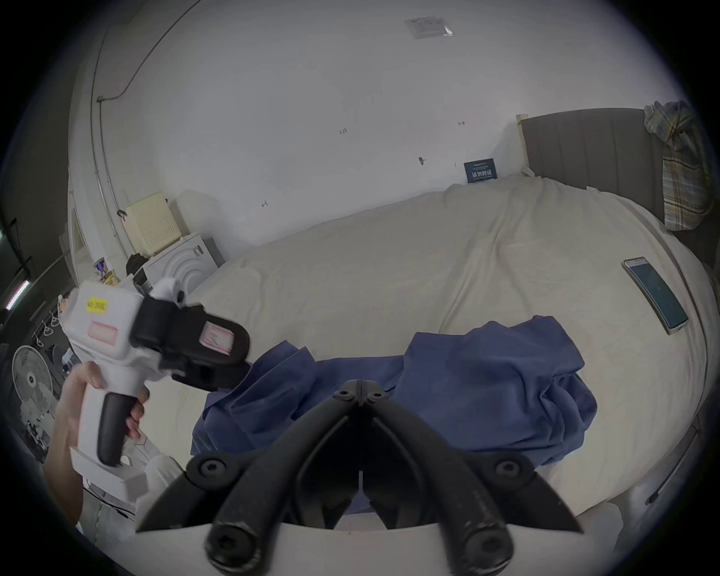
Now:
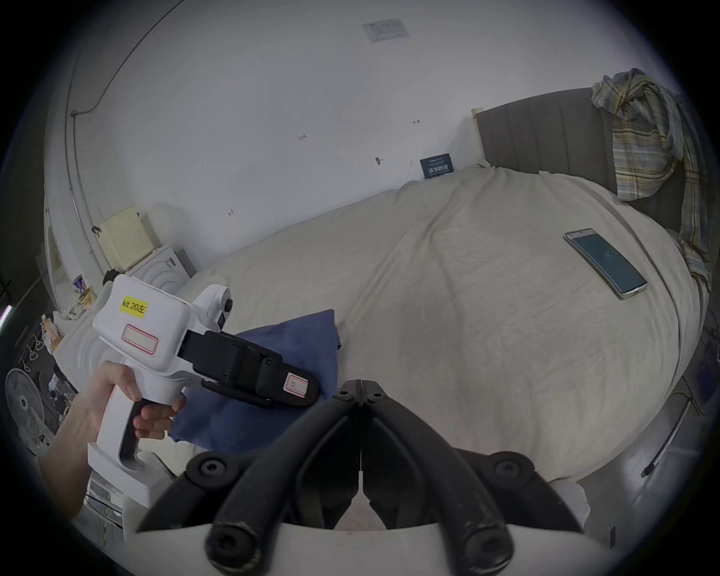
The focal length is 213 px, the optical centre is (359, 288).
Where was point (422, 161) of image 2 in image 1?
[466, 164]
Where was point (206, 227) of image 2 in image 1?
[237, 218]
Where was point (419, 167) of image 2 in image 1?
[463, 170]
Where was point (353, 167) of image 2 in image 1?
[395, 166]
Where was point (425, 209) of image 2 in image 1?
[482, 218]
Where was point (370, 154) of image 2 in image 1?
[412, 154]
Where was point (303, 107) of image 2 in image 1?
[345, 100]
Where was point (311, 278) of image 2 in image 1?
[367, 284]
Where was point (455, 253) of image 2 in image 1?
[526, 272]
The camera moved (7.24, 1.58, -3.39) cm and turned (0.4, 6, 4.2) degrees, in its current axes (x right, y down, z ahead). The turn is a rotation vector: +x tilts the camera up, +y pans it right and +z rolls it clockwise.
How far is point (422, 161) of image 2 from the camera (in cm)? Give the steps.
Same point in image 1: (466, 164)
Lens distortion: too large to triangulate
Depth by eye ~ 101.2 cm
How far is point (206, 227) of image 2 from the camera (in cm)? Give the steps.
Same point in image 1: (237, 218)
Lens distortion: too large to triangulate
Depth by eye ~ 126.2 cm
